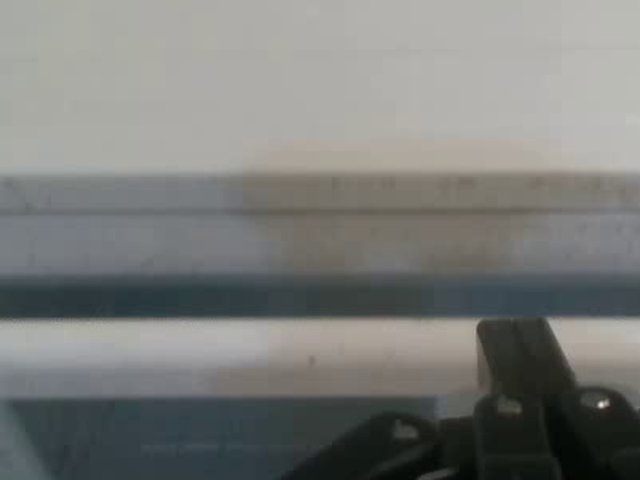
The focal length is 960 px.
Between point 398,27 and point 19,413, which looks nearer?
point 398,27

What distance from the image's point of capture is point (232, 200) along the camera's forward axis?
11.60 inches

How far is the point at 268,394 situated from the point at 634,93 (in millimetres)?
147

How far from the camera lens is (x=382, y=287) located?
32.1cm

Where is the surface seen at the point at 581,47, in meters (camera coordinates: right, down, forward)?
(0.086, -0.064, 0.315)

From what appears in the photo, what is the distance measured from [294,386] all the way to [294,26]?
0.126 m

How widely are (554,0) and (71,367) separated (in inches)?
7.85

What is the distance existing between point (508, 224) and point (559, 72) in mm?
54

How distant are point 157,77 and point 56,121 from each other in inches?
1.37

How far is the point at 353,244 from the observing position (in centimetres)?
30.7

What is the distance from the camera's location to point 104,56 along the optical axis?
0.320 m

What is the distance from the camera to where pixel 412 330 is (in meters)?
0.269

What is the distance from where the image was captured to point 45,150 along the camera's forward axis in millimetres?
295

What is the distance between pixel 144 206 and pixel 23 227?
0.131 feet

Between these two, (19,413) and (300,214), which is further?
(19,413)

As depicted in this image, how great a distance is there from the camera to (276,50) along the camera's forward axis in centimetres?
31.9

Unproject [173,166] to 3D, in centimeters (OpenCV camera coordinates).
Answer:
(-4.4, -2.2, 29.0)

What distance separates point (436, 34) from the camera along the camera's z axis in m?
0.321

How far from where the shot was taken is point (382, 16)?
0.328 metres

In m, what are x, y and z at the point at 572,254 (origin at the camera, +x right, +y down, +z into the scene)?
(0.080, 0.005, 0.307)
